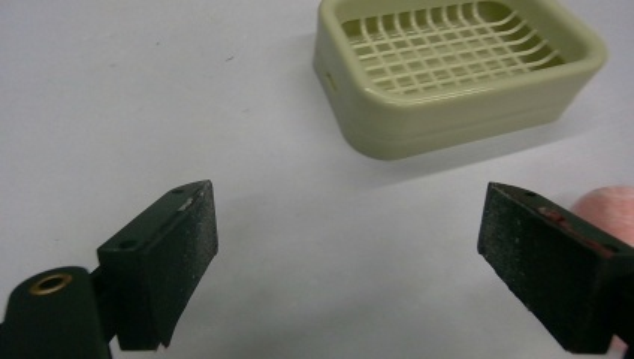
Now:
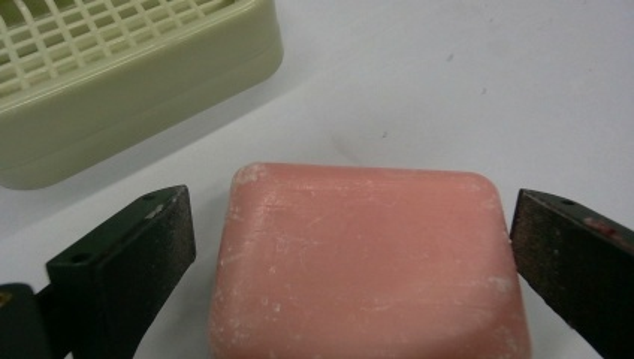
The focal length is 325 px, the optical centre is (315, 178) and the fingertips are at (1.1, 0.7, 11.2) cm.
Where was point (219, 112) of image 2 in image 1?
[516, 138]
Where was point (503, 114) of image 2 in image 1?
out of view
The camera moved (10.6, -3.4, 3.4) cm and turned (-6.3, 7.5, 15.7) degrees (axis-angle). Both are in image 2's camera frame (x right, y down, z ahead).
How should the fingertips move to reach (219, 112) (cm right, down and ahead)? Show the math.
Same point in image 1: (516, 138)
Lens distortion: small
Without the rotation = (516, 138) rotated by (6.3, -7.5, -15.7) degrees = (444, 60)
Disparity in x = 444 - 219 = 225 px
Pixels from centre = 444 - 315 = 129 px
Depth = (focal length · move right - pixels from centre · move ahead) / disparity = (325 · 10.6 - 129 · 3.4) / 225 = (3445 - 438.6) / 225 = 3006.4 / 225 = 13.4 cm
Right of the camera = (x - centre x) · depth / focal length = (219 - 315) · 13.4 / 325 = -4.0 cm
Down from the camera = (y - centre y) · depth / focal length = (112 - 178) · 13.4 / 325 = -2.7 cm
Offset = (right, down, depth) - fingertips = (-4.0, -2.7, 13.4) - (1.1, 0.7, 11.2) = (-5.1, -3.4, 2.2) cm
Between the fingers? no
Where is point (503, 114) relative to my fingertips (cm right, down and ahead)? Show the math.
Same point in image 1: out of view, so can't triangulate
Depth by eye ≈ 13.4 cm
Right of the camera = (x - centre x) · depth / focal length = (503 - 315) · 13.4 / 325 = 7.8 cm
Down from the camera = (y - centre y) · depth / focal length = (114 - 178) · 13.4 / 325 = -2.6 cm
Offset = (right, down, depth) - fingertips = (7.8, -2.6, 13.4) - (1.1, 0.7, 11.2) = (6.7, -3.3, 2.2) cm
Between the fingers? no
